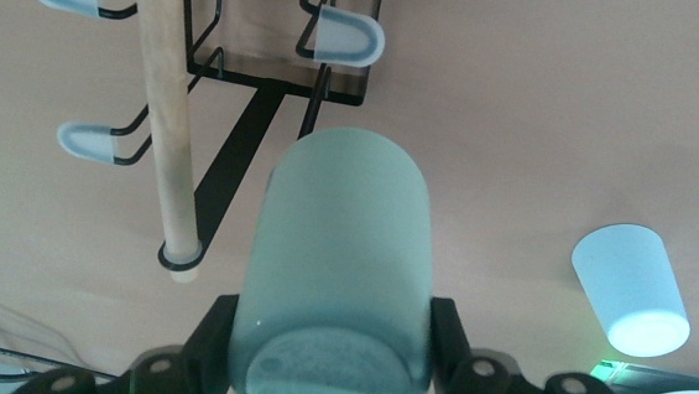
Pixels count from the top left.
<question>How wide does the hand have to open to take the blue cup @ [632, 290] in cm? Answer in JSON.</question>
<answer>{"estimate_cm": 6.7}</answer>
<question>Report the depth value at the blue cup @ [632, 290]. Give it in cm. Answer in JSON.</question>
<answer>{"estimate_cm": 36.0}</answer>
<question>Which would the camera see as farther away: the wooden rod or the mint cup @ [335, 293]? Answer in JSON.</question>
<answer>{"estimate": "wooden rod"}</answer>
